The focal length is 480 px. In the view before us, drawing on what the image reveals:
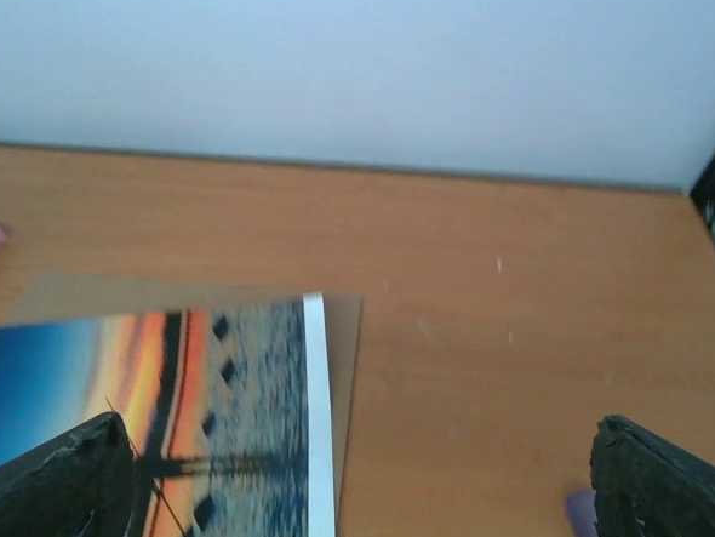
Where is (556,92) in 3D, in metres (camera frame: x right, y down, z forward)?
(0.202, -0.178, 0.479)

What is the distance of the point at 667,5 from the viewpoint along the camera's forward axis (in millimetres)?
410

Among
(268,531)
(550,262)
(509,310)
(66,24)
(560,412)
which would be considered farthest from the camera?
(66,24)

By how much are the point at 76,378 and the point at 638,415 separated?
0.42 m

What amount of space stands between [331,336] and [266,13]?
315 mm

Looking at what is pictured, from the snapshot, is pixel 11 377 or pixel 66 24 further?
pixel 66 24

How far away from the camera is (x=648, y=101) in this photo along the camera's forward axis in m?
0.47

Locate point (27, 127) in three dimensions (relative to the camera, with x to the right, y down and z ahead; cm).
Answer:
(-42.0, -17.9, 59.4)

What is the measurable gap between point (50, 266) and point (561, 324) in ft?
1.54

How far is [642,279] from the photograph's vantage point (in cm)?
43.0

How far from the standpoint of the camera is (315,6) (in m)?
0.45

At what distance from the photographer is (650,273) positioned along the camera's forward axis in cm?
43.5

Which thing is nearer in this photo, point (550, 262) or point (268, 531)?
point (268, 531)

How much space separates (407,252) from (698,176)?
1.163 ft

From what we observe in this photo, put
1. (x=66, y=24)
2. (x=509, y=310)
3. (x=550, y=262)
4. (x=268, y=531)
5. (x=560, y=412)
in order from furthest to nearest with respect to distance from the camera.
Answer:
(x=66, y=24)
(x=550, y=262)
(x=509, y=310)
(x=560, y=412)
(x=268, y=531)

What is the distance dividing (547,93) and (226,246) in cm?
35.7

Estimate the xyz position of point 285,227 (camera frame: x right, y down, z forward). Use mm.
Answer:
(-73, -41, 479)

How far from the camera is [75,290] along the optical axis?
423mm

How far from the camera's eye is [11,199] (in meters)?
0.51

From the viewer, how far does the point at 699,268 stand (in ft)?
1.44

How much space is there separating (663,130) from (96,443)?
0.58m

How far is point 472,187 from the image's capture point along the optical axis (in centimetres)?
52.2

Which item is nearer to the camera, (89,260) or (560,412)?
(560,412)
